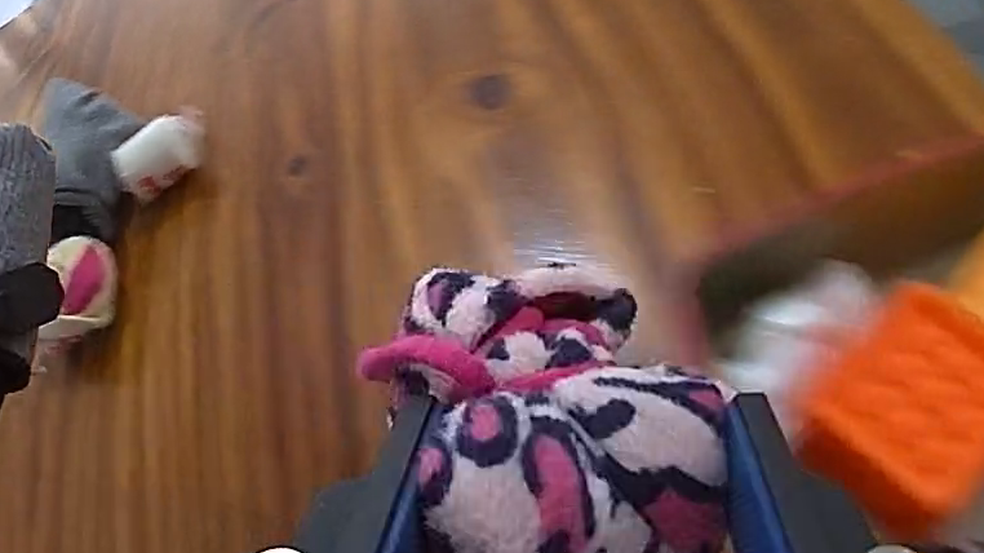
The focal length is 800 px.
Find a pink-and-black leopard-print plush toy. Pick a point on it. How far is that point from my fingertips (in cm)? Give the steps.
Where the fingertips would meet: pixel (587, 436), depth ≈ 12.9 cm
Pink-and-black leopard-print plush toy: pixel (571, 472), depth ≈ 10.3 cm
Ahead = object depth - fingertip depth = 10.3 - 12.9 = -2.6 cm
Right of the fingertips ≈ -0.2 cm
Down from the fingertips ≈ -0.2 cm
Straight-line distance = √(ahead² + right² + down²) = √((-2.6)² + (-0.2)² + (-0.2)²) = 2.6 cm
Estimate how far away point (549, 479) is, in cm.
10.2
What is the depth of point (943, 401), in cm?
19.9
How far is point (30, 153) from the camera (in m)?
0.20
